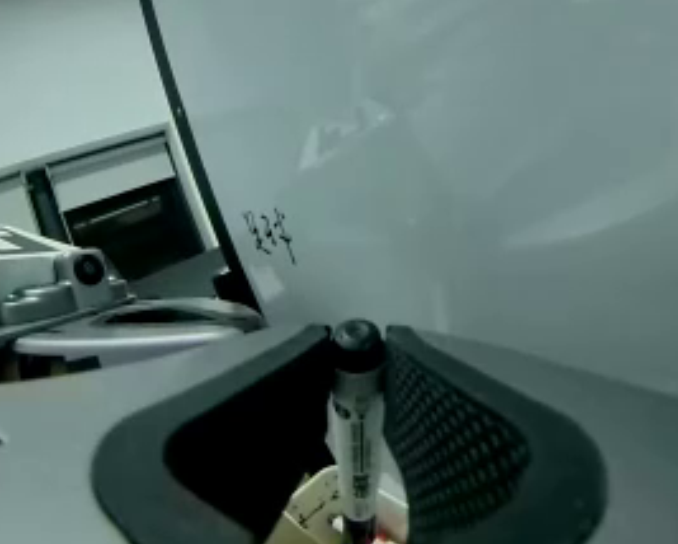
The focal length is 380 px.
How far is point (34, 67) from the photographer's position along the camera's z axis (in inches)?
65.10

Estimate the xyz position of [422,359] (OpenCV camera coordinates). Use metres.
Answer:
(0.020, 0.022, 0.095)

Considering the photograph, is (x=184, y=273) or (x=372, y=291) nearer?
(x=372, y=291)

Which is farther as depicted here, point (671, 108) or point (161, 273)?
point (161, 273)

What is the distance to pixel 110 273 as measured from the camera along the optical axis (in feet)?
0.688

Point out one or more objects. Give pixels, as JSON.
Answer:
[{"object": "marker", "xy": [359, 443]}]

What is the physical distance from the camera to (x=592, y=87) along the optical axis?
65mm

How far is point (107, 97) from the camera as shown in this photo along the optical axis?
74.74 inches

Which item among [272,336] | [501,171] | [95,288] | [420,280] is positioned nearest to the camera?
[501,171]

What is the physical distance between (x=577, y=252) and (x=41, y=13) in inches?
107.55

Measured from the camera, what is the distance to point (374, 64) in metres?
0.103

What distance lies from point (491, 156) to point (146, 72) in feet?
8.236

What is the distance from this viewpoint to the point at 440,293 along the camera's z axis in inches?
5.21

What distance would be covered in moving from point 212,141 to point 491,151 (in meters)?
0.176

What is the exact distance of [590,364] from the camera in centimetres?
10.2

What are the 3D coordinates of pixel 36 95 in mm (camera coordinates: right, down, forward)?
(-1718, -841, 1694)

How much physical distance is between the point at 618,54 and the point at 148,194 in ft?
8.209

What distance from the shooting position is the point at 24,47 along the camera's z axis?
159.4 centimetres
